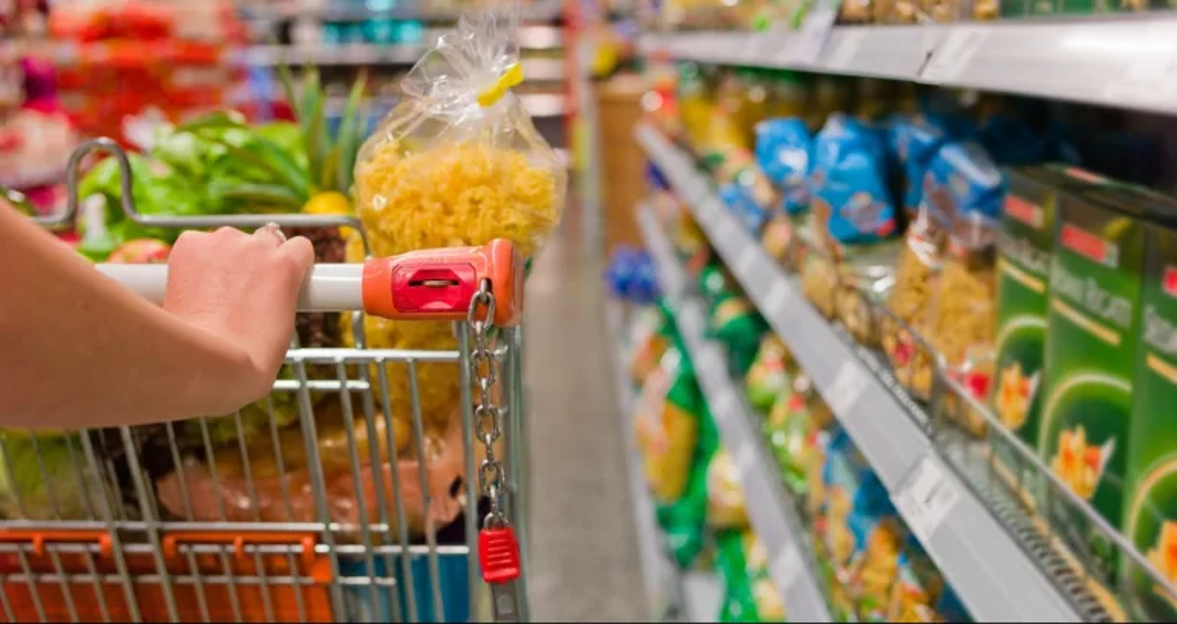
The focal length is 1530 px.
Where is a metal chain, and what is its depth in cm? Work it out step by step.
Pixel: (485, 402)
Edges: (481, 282), (494, 525)
Apparent size = sqrt((494 - 481)**2 + (525 - 282)**2) = 243 px
True size ~ 14.2 cm
Distance from the camera = focal length * true size / apparent size = 1530 * 14.2 / 243 = 89.4 cm
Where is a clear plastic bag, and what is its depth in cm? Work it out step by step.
Pixel: (454, 180)
Edges: (405, 413), (491, 11)
Apparent size = sqrt((491 - 405)**2 + (413 - 11)**2) = 411 px
True size ~ 28.1 cm
Distance from the camera = focal length * true size / apparent size = 1530 * 28.1 / 411 = 104.6 cm
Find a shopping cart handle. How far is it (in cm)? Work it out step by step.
Pixel: (390, 284)
Edges: (98, 269), (521, 284)
Apparent size = sqrt((521 - 98)**2 + (284 - 269)**2) = 423 px
True size ~ 24.8 cm
Distance from the camera = focal length * true size / apparent size = 1530 * 24.8 / 423 = 89.7 cm
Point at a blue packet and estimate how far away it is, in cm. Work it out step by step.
Pixel: (851, 183)
Edges: (839, 114), (862, 243)
Apparent size = sqrt((862 - 839)**2 + (243 - 114)**2) = 131 px
True size ~ 12.6 cm
Distance from the camera = focal length * true size / apparent size = 1530 * 12.6 / 131 = 147.2 cm
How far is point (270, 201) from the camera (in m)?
1.244
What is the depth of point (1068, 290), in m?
1.045
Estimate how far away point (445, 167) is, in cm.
102.0
